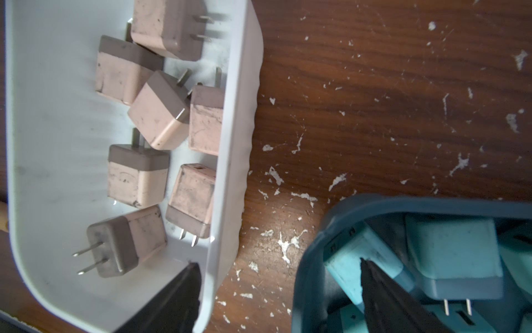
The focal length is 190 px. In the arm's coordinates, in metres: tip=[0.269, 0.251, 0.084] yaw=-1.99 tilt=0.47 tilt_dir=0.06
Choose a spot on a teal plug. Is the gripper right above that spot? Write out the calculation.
Teal plug: pixel (357, 243)
Spot straight below the gripper: (294, 227)
Error right in the image: about 0.044 m
Error up in the image: about 0.002 m
Image right, in the arm's axes = (cos(yaw), sin(yaw)) = (cos(-1.99), sin(-1.99)) = (-0.407, -0.913)
Image up, in the arm's axes = (-sin(yaw), cos(yaw)) = (0.913, -0.407)
Move = error right * image right + error up * image up = 0.044 * (-0.407, -0.913) + 0.002 * (0.913, -0.407) = (-0.016, -0.041) m
Target = tip + move = (0.269, 0.251) + (-0.016, -0.041) = (0.253, 0.210) m
Distance to move = sqrt((-0.016)^2 + (-0.041)^2) = 0.044 m
Lined up (within 0.02 m)? 0.044 >= 0.02, so no
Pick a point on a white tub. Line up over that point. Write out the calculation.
White tub: pixel (65, 124)
Spot straight below the gripper: (294, 227)
Error right in the image: about -0.182 m
Error up in the image: about 0.080 m
Image right, in the arm's axes = (cos(yaw), sin(yaw)) = (cos(-1.99), sin(-1.99)) = (-0.407, -0.913)
Image up, in the arm's axes = (-sin(yaw), cos(yaw)) = (0.913, -0.407)
Move = error right * image right + error up * image up = -0.182 * (-0.407, -0.913) + 0.080 * (0.913, -0.407) = (0.147, 0.134) m
Target = tip + move = (0.269, 0.251) + (0.147, 0.134) = (0.416, 0.385) m
Distance to move = sqrt(0.147^2 + 0.134^2) = 0.199 m
Lined up before the move (within 0.02 m)? 0.199 >= 0.02, so no
